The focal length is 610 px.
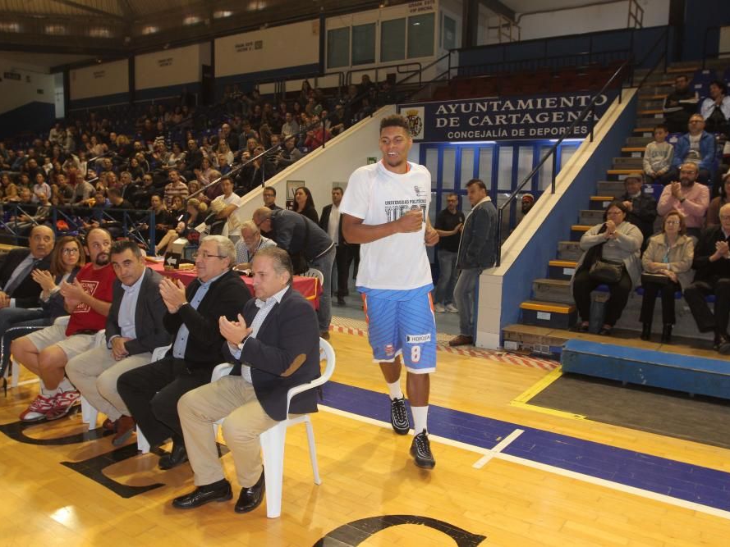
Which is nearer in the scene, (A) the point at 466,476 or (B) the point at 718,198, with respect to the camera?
(A) the point at 466,476

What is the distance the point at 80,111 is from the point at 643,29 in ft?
69.3

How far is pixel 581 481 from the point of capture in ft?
11.1

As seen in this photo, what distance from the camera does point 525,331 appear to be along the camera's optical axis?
20.4 ft

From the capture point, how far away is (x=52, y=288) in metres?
4.63

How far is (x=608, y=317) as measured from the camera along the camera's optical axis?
6.22 meters

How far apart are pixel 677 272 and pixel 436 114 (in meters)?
6.79

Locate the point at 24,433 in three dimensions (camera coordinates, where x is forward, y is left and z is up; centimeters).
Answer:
(407, 224, -105)

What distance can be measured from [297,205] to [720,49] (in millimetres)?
10624

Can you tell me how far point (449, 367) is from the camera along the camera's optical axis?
569 cm

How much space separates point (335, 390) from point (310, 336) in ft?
6.71

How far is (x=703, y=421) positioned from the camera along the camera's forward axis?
4405 millimetres

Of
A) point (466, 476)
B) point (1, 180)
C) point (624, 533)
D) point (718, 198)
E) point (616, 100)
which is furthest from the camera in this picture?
point (1, 180)

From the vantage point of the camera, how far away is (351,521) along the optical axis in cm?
296

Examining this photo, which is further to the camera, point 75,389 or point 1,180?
point 1,180

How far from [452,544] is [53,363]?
2.91 meters

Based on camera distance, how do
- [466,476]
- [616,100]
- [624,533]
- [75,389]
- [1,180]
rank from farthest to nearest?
[1,180], [616,100], [75,389], [466,476], [624,533]

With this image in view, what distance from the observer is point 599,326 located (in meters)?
6.35

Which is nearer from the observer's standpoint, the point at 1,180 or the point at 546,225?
the point at 546,225

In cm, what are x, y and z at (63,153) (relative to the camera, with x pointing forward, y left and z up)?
(1970, 960, 382)

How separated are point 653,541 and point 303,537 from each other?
1.62 m

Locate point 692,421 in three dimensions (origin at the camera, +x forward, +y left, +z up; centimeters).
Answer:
(440, -240, -109)

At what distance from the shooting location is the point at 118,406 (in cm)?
378
